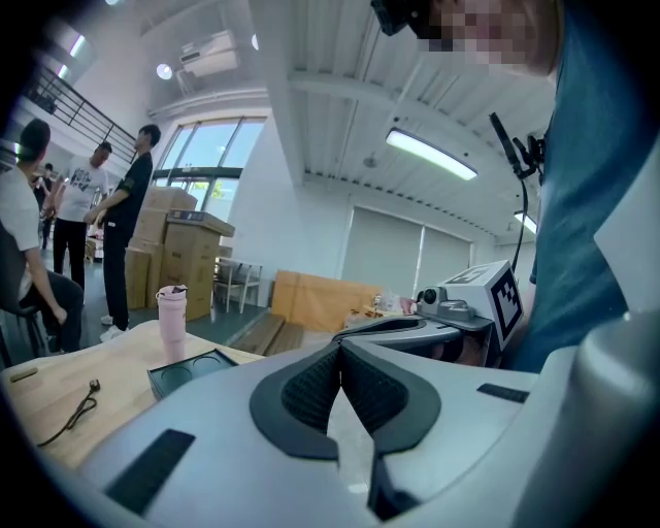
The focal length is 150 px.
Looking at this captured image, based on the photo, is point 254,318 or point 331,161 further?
point 331,161

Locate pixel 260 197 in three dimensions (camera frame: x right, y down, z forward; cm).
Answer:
(-151.4, -135.8, 286.4)

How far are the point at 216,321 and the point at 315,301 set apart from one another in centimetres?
164.3

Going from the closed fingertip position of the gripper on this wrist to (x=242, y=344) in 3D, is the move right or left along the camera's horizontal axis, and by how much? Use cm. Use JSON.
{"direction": "left", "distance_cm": 99.4}

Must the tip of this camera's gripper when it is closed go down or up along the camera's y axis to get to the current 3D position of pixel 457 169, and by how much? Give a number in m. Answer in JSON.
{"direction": "up", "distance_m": 1.174}

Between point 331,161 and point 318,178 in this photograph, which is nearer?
point 331,161

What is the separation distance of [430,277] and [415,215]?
1.485m

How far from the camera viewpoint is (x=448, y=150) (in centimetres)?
148.9

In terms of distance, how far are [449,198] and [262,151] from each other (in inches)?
161.73

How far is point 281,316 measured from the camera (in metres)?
2.665

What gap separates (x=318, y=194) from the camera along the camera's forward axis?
3006 millimetres

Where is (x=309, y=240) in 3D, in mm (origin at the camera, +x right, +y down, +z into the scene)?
(-482, -450, 2963)

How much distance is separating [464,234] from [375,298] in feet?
10.349

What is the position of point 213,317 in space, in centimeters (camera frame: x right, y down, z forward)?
(-158.4, 69.5, 169.6)

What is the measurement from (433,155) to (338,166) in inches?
65.89

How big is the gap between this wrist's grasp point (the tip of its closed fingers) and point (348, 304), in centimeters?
285.8

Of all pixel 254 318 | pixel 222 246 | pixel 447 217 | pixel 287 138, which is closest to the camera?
pixel 287 138

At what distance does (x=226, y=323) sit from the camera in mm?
1665

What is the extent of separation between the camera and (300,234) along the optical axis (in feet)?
9.659

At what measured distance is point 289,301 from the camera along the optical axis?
2760 mm

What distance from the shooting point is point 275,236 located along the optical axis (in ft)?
9.435

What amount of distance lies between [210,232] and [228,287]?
2.622 ft

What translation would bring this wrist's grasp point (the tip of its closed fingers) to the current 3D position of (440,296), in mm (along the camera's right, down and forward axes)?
(99, -21, 29)

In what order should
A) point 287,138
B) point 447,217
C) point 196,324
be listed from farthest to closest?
point 447,217 → point 287,138 → point 196,324

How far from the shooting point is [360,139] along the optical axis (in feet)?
5.995

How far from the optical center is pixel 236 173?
10.205ft

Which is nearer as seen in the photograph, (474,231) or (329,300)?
(329,300)
